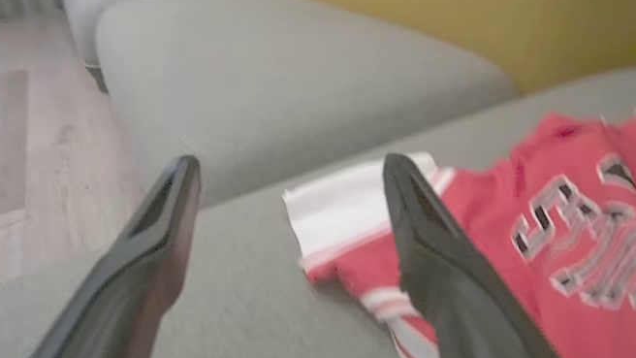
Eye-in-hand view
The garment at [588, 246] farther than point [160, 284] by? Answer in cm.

Approximately 19.9 centimeters.

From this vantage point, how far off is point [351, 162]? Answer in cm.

I'd say 50.1 centimeters.

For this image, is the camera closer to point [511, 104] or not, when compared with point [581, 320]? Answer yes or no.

no

